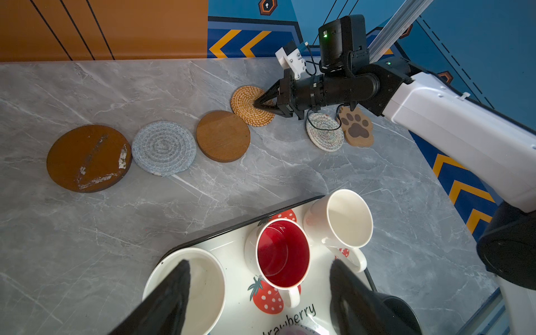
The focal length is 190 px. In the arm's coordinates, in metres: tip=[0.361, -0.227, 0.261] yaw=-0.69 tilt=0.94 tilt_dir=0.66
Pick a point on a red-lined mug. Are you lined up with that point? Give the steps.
Red-lined mug: at (283, 252)
Going straight down, the gripper lands at: (216, 264)
Error right in the picture ≈ 0.112 m
Error up in the picture ≈ 0.016 m
Picture right, in the arm's axes = (cos(yaw), sin(yaw)) = (cos(-0.69), sin(-0.69)) = (0.771, -0.637)
Picture up, in the arm's axes = (-sin(yaw), cos(yaw)) = (0.637, 0.771)
Move = error right × picture right + error up × picture up = 0.112 × (0.771, -0.637) + 0.016 × (0.637, 0.771) = (0.097, -0.059) m
New position = tip + move = (0.361, -0.227) + (0.097, -0.059) = (0.458, -0.286) m
Length of the move = √(0.097² + (-0.059)²) = 0.114 m
Lined up (within 0.02 m)? 0.114 ≥ 0.02, so no
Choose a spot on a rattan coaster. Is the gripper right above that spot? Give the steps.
Rattan coaster: at (243, 98)
Going straight down, the gripper lands at: (216, 264)
Error right in the picture ≈ 0.030 m
Error up in the picture ≈ 0.326 m
Picture right, in the arm's axes = (cos(yaw), sin(yaw)) = (cos(-0.69), sin(-0.69)) = (0.771, -0.637)
Picture up, in the arm's axes = (-sin(yaw), cos(yaw)) = (0.637, 0.771)
Move = error right × picture right + error up × picture up = 0.030 × (0.771, -0.637) + 0.326 × (0.637, 0.771) = (0.231, 0.232) m
New position = tip + move = (0.361, -0.227) + (0.231, 0.232) = (0.592, 0.005) m
Length of the move = √(0.231² + 0.232²) = 0.327 m
Lined up (within 0.02 m)? 0.327 ≥ 0.02, so no
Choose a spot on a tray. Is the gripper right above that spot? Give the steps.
Tray: at (238, 318)
Going straight down, the gripper lands at: (216, 264)
Error right in the picture ≈ 0.038 m
Error up in the picture ≈ -0.070 m
Picture right, in the arm's axes = (cos(yaw), sin(yaw)) = (cos(-0.69), sin(-0.69)) = (0.771, -0.637)
Picture up, in the arm's axes = (-sin(yaw), cos(yaw)) = (0.637, 0.771)
Move = error right × picture right + error up × picture up = 0.038 × (0.771, -0.637) + (-0.070) × (0.637, 0.771) = (-0.015, -0.078) m
New position = tip + move = (0.361, -0.227) + (-0.015, -0.078) = (0.346, -0.305) m
Length of the move = √((-0.015)² + (-0.078)²) = 0.079 m
Lined up (within 0.02 m)? 0.079 ≥ 0.02, so no
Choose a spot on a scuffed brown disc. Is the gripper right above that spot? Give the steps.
Scuffed brown disc: at (89, 158)
Going straight down, the gripper lands at: (216, 264)
Error right in the picture ≈ -0.215 m
Error up in the picture ≈ 0.146 m
Picture right, in the arm's axes = (cos(yaw), sin(yaw)) = (cos(-0.69), sin(-0.69)) = (0.771, -0.637)
Picture up, in the arm's axes = (-sin(yaw), cos(yaw)) = (0.637, 0.771)
Move = error right × picture right + error up × picture up = -0.215 × (0.771, -0.637) + 0.146 × (0.637, 0.771) = (-0.073, 0.250) m
New position = tip + move = (0.361, -0.227) + (-0.073, 0.250) = (0.288, 0.023) m
Length of the move = √((-0.073)² + 0.250²) = 0.260 m
Lined up (within 0.02 m)? 0.260 ≥ 0.02, so no
